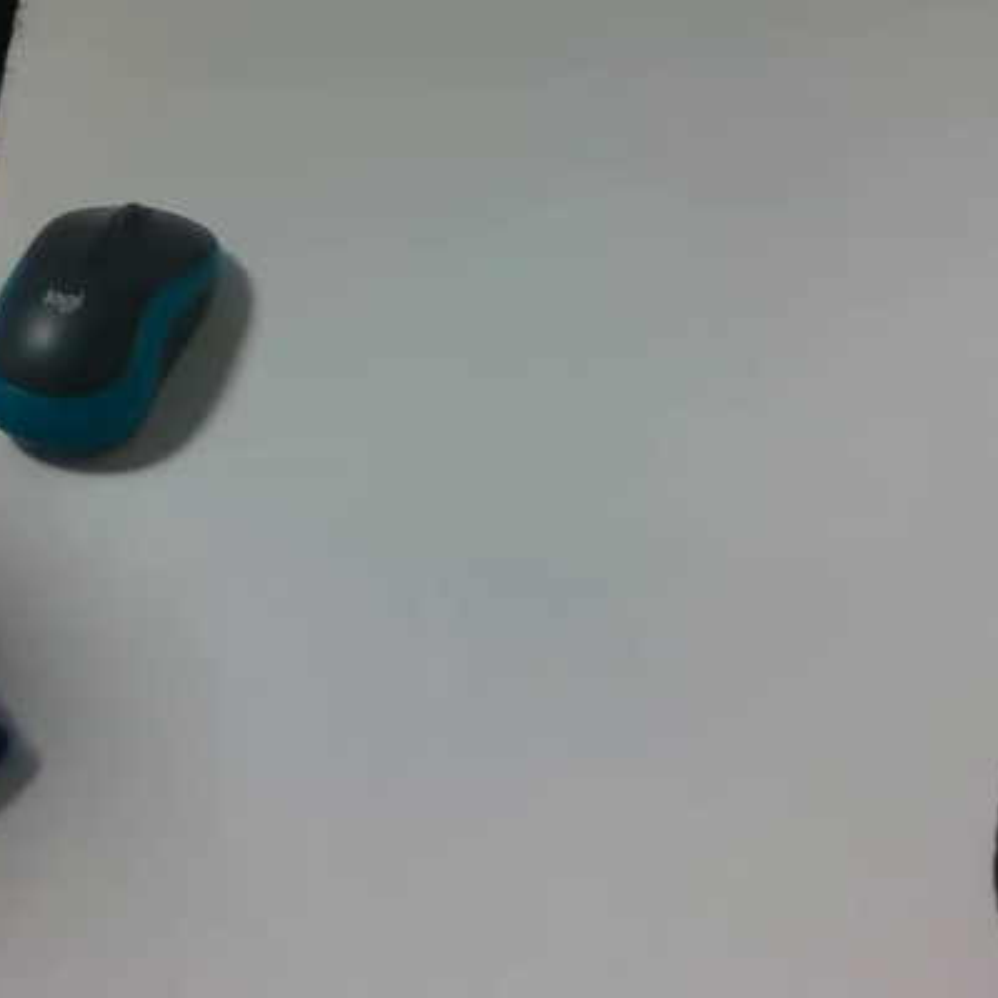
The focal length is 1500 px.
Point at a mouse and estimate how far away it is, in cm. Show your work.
Location: (98, 328)
Opposite edges: (23, 443), (155, 211)
Apparent span = √((155 - 23)² + (443 - 211)²) = 267 px
True span ≈ 8.2 cm
Distance from the camera = focal length × true span / apparent span = 1500 × 8.2 / 267 = 46.1 cm
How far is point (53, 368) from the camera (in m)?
0.427
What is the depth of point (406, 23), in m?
0.547
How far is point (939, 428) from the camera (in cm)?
43.2
